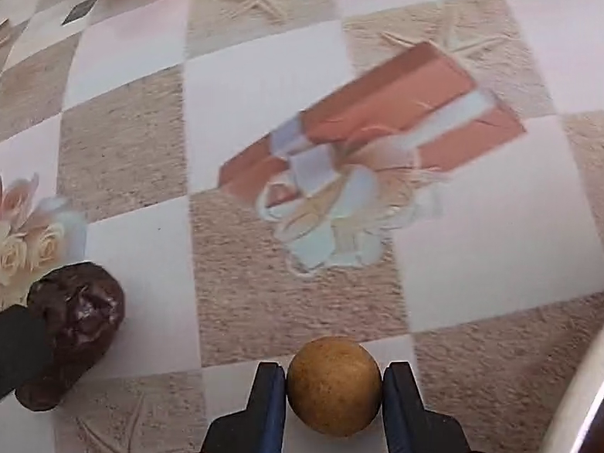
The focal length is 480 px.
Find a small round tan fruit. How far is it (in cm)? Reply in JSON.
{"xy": [332, 374], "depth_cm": 11.3}
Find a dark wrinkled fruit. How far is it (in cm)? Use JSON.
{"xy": [79, 301], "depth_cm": 12.8}
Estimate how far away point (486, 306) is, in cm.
13.3
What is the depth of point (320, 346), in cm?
12.1
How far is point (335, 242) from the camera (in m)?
0.15
